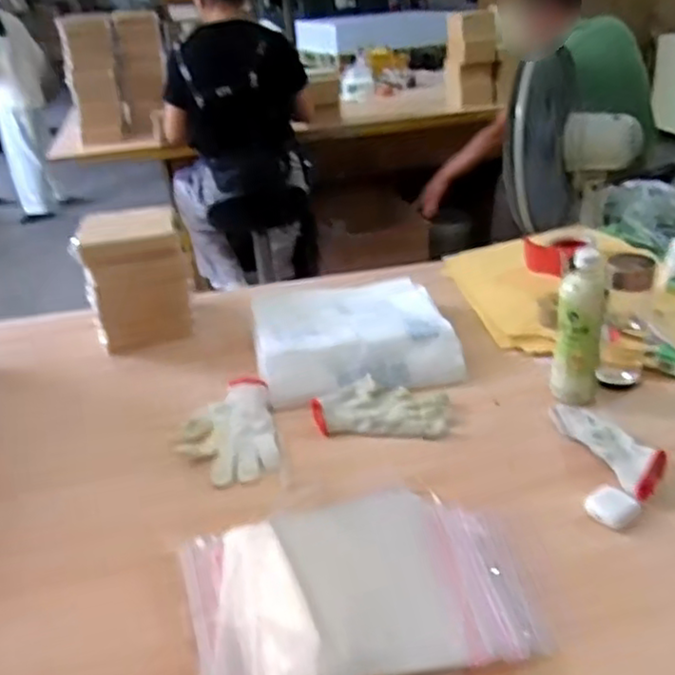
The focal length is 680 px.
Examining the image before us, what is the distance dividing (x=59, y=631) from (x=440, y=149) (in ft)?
7.17

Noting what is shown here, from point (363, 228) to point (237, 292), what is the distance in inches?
63.17

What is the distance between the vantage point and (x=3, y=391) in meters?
1.09

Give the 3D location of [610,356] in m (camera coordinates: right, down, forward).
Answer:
(0.403, 0.029, 1.003)

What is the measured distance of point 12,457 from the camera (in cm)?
107.1

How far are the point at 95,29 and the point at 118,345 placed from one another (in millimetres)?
1827

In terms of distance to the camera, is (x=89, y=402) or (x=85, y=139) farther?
(x=85, y=139)

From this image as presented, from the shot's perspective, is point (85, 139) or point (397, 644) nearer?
point (397, 644)

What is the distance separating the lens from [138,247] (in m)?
1.11

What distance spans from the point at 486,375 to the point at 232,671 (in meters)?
0.60

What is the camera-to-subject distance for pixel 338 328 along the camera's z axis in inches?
42.15

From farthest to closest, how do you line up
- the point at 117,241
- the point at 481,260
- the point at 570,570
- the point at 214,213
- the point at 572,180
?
1. the point at 214,213
2. the point at 572,180
3. the point at 481,260
4. the point at 117,241
5. the point at 570,570

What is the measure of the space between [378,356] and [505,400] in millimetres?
193

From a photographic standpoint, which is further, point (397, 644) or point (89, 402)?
point (89, 402)

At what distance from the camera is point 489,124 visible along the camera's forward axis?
253.1 cm

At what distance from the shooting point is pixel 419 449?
876 mm

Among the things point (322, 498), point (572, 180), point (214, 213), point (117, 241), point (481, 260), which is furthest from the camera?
point (214, 213)

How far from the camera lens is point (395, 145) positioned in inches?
100.01

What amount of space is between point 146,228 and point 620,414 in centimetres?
79.1

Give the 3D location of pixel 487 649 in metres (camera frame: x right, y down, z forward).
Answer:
(0.131, 0.273, 0.595)

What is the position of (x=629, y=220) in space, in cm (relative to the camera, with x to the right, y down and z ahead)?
(58.7, -23.6, 136.5)

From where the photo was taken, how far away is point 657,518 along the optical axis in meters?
0.74

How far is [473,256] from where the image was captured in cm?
137.1
